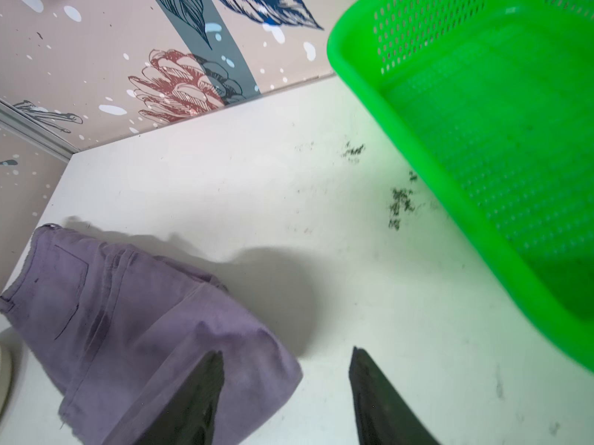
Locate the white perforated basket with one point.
Not visible.
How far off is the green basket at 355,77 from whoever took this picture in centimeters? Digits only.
23.8
